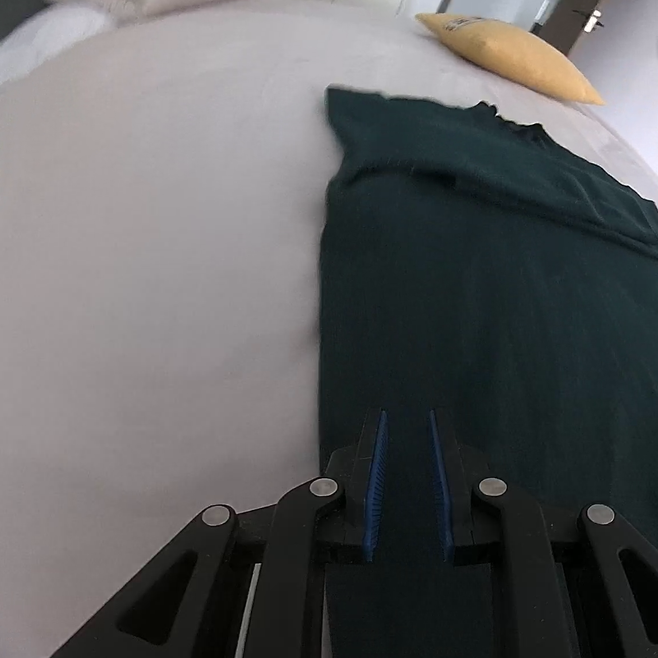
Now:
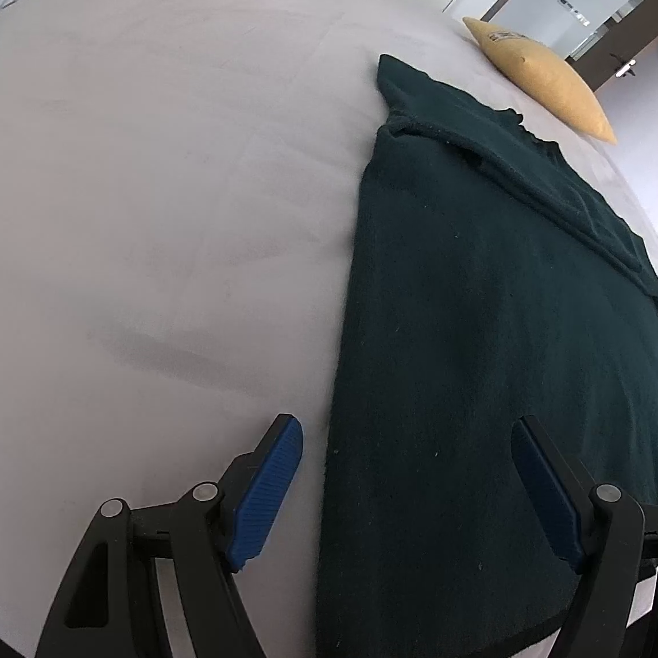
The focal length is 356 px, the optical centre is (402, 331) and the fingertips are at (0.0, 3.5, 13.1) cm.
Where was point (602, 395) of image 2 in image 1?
[633, 412]
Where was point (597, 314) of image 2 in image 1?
[616, 314]
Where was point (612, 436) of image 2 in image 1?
[650, 458]
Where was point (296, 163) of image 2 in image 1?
[245, 257]
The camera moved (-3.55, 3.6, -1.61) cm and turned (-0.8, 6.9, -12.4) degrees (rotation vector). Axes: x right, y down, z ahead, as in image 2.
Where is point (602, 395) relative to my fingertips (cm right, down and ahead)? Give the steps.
Match in image 1: (633, 412)
Lens distortion: too large to triangulate
Estimated depth ≈ 25.1 cm
Right of the camera ≈ 16.1 cm
Down from the camera ≈ 5.2 cm
From the fingertips = (right, down, depth) − fingertips = (16.1, 5.2, 25.1) − (0.0, 3.5, 13.1) = (16.1, 1.7, 12.0) cm
Between the fingers? no
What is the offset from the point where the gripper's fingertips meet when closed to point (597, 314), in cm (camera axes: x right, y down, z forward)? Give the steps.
Match in image 1: (616, 314)
Lens distortion: too large to triangulate
Estimated depth ≈ 30.9 cm
Right of the camera ≈ 18.9 cm
Down from the camera ≈ -1.6 cm
From the fingertips = (right, down, depth) − fingertips = (18.9, -1.6, 30.9) − (0.0, 3.5, 13.1) = (18.9, -5.1, 17.8) cm
Between the fingers? no
